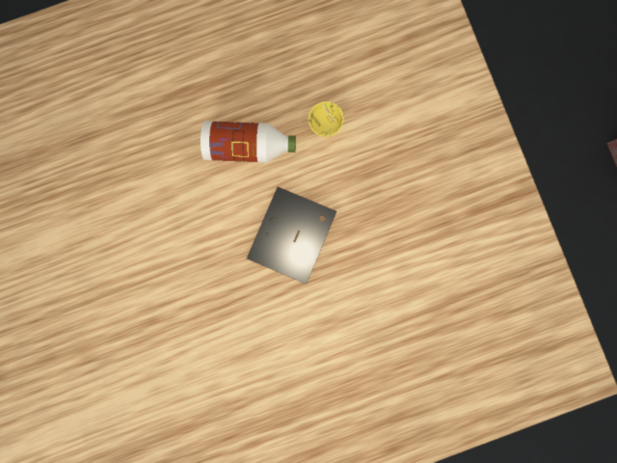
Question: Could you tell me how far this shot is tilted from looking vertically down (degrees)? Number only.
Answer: 5

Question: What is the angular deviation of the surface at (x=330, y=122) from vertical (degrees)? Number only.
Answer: 90

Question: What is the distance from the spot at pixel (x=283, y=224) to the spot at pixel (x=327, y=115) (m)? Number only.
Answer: 0.22

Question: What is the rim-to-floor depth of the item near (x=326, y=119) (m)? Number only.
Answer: 0.01

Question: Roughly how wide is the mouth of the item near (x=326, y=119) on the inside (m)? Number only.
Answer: 0.06

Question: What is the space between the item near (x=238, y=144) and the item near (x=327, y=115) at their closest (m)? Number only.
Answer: 0.04

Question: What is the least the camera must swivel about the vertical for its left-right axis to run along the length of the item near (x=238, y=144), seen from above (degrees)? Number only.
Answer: 2

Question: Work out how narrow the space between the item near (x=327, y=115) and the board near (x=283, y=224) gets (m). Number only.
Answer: 0.12

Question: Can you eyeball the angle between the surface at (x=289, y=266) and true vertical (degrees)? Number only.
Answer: 90

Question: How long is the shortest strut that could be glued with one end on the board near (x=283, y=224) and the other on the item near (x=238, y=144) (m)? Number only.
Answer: 0.05

